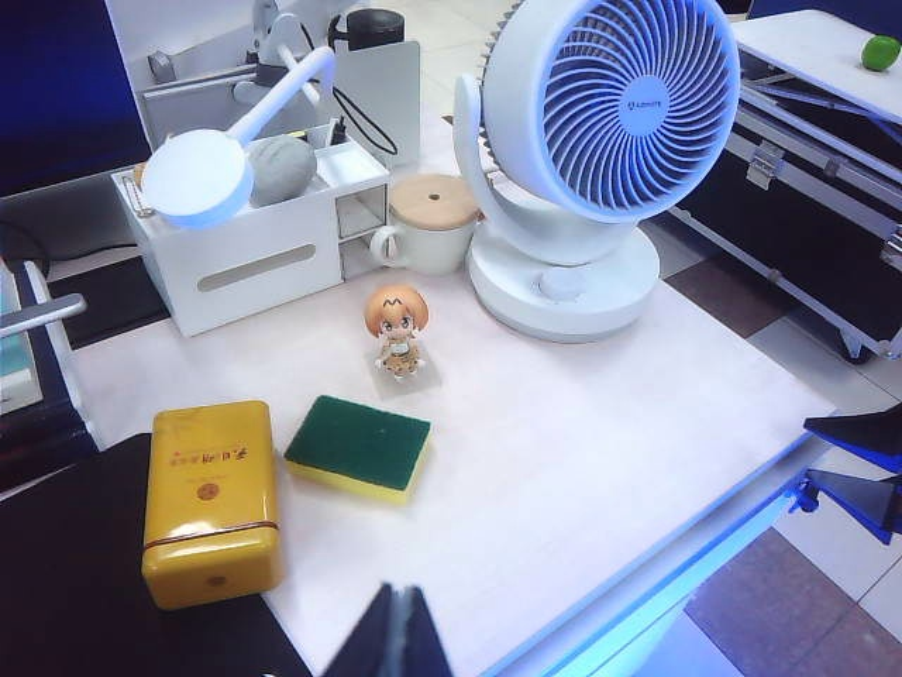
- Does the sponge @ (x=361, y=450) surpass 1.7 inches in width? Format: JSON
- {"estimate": true}
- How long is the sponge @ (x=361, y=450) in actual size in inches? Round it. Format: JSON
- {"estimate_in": 4}
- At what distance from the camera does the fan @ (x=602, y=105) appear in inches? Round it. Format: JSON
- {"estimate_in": 20}
